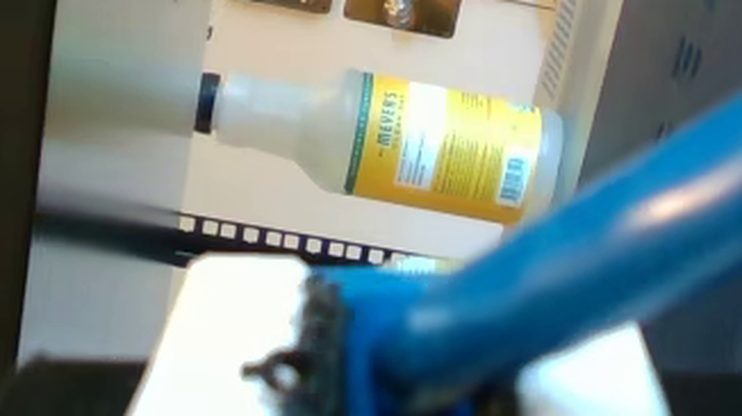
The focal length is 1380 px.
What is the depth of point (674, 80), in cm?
39.2
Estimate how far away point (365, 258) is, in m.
0.940
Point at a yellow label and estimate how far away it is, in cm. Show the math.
Position in the image: (451, 151)
Endpoints: (356, 133), (533, 167)
Apparent size = √((533 - 356)² + (167 - 133)²) = 180 px
Actual size ≈ 9.6 cm
Distance from the camera = focal length · actual size / apparent size = 1380 · 9.6 / 180 = 73.6 cm
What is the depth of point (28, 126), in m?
0.256
